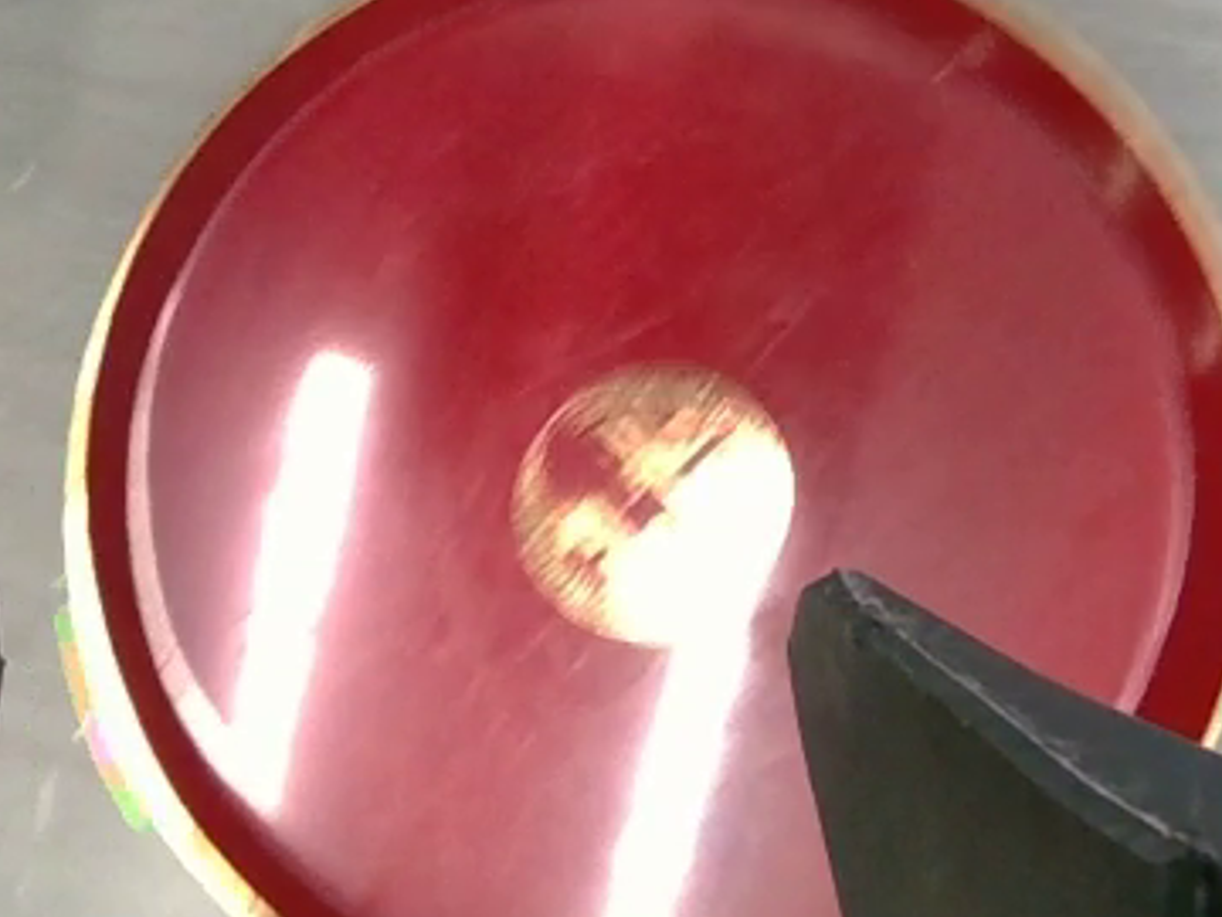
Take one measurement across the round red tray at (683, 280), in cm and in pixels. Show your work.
Actual size ≈ 31.1 cm
Edges: (210, 882), (1104, 73)
Size in pixels = √((1104 - 210)² + (882 - 73)²) = 1206 px
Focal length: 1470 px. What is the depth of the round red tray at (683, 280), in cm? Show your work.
Depth = focal length × actual size / size in pixels = 1470 × 31.1 / 1206 = 37.9 cm
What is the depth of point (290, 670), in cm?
40.4
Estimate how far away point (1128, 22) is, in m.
0.380
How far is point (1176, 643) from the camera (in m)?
0.390
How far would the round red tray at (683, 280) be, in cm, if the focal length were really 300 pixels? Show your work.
Depth = focal length × actual size / size in pixels = 300 × 31.1 / 1206 = 7.7 cm
